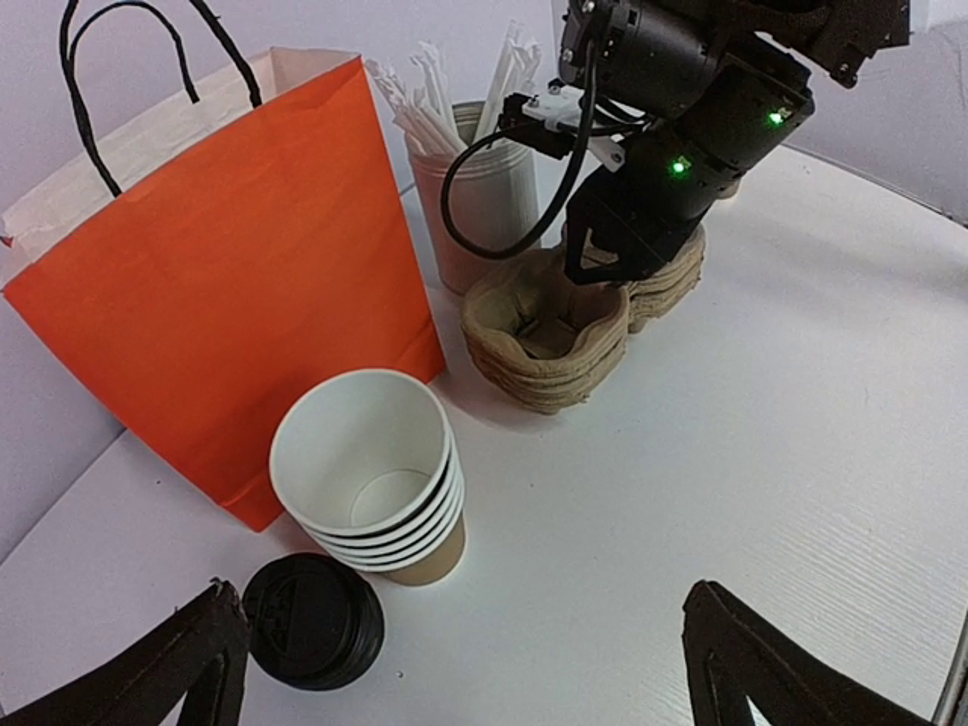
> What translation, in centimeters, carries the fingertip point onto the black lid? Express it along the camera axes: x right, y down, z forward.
(-9.5, 10.6, 18.6)
